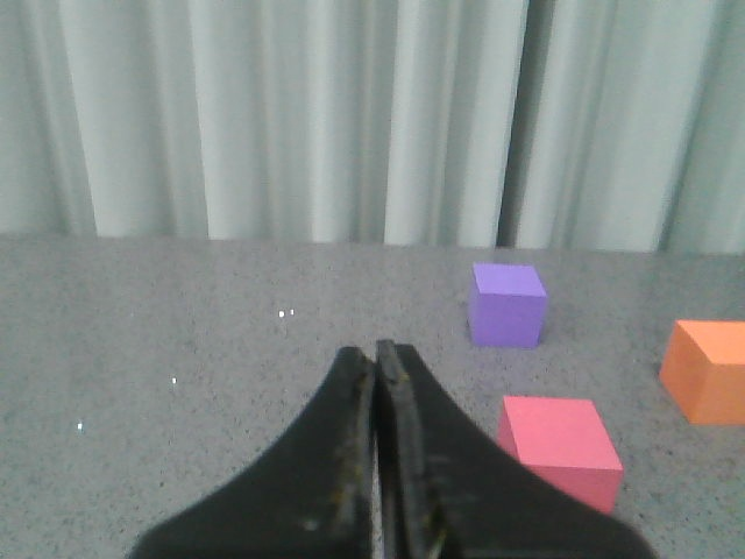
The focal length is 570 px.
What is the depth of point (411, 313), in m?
0.594
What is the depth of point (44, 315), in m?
0.572
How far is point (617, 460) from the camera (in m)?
0.343
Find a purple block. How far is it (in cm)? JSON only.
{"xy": [508, 302], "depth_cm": 52.2}
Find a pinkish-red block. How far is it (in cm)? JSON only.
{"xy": [557, 437], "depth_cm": 35.8}
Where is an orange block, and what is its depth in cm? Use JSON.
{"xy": [702, 373], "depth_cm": 44.6}
